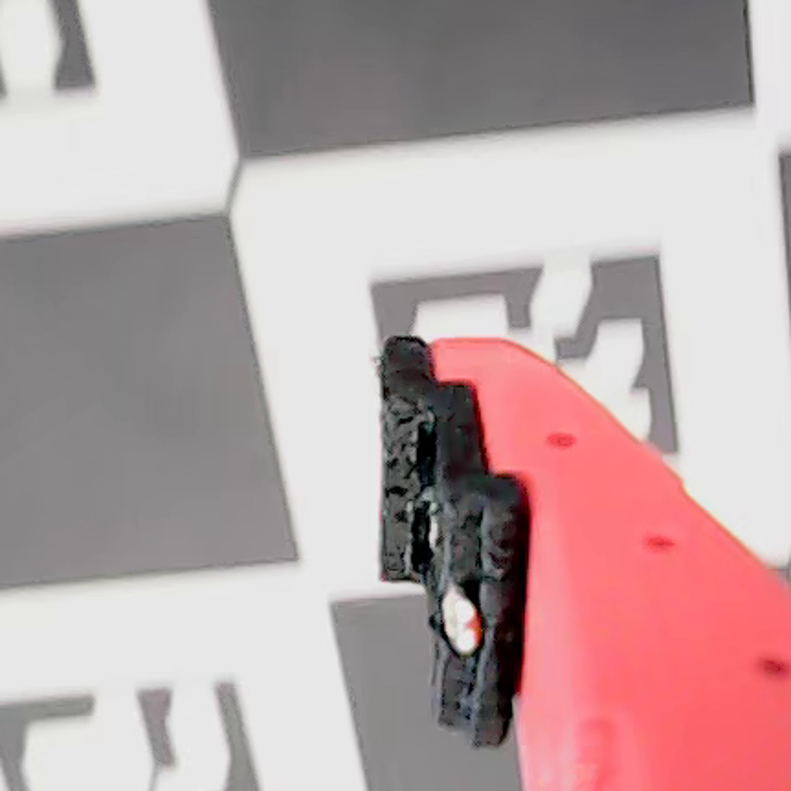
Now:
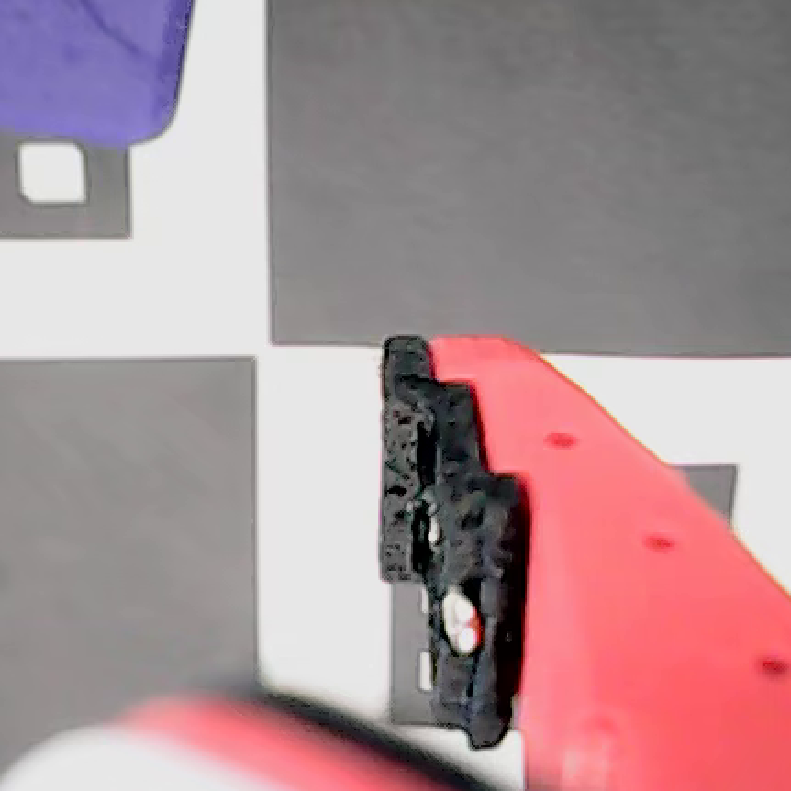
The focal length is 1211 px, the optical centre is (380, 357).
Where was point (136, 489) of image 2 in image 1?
out of view
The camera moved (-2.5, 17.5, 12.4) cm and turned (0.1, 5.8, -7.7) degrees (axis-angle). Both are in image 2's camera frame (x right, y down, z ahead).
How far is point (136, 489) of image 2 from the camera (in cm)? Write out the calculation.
Match in image 1: out of view, so can't triangulate
Depth ≈ 27.6 cm
